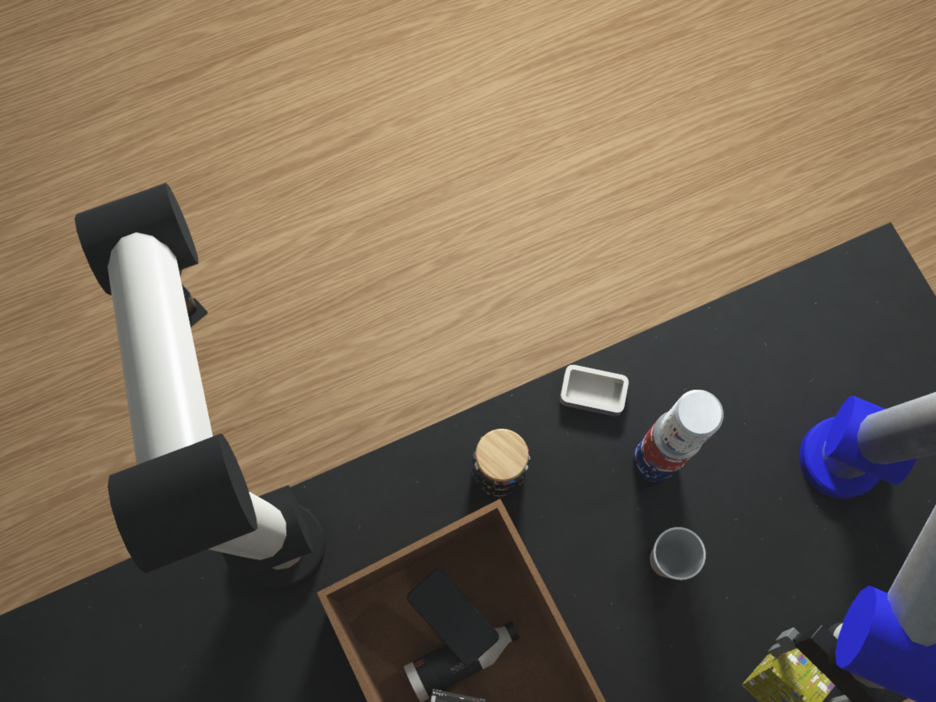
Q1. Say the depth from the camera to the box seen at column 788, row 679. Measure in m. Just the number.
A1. 1.5

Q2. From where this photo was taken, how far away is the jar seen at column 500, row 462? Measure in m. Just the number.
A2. 1.6

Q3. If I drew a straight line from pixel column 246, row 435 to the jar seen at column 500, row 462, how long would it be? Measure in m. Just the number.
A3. 1.3

